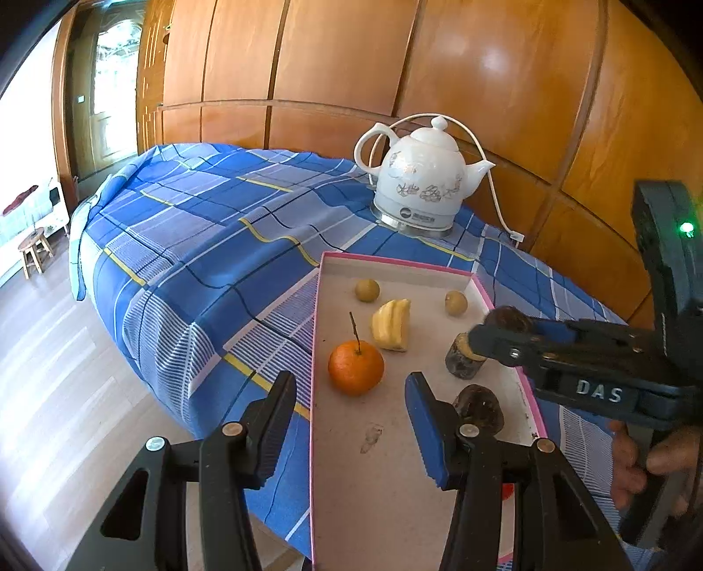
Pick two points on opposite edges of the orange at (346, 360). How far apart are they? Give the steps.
Real size ≈ 3.7 cm
Opposite edges: (329, 374), (370, 343)
Size in pixels = √((370 - 329)² + (374 - 343)²) = 51 px
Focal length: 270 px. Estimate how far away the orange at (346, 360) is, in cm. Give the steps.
Distance from the camera = focal length · real size / size in pixels = 270 · 3.7 / 51 = 19.6 cm
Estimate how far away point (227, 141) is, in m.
0.737
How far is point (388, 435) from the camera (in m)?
0.181
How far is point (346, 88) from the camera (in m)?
0.488
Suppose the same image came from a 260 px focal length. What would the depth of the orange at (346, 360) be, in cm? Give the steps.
Distance from the camera = focal length · real size / size in pixels = 260 · 3.7 / 51 = 18.9 cm
